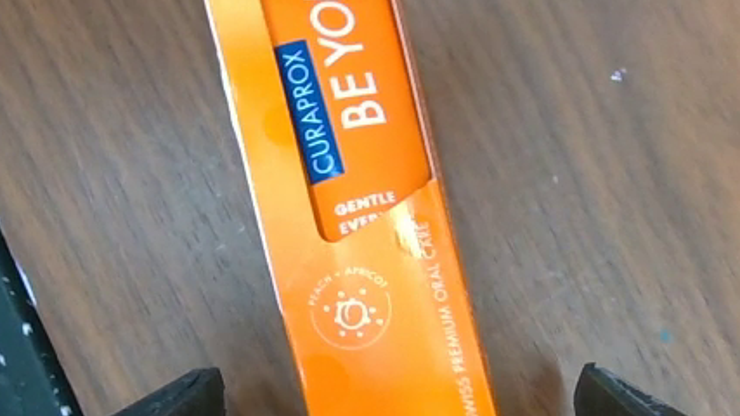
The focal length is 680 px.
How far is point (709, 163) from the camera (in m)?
0.167
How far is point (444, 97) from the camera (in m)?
0.169
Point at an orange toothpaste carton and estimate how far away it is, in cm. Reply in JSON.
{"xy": [323, 91], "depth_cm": 14.4}
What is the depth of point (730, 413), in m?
0.164
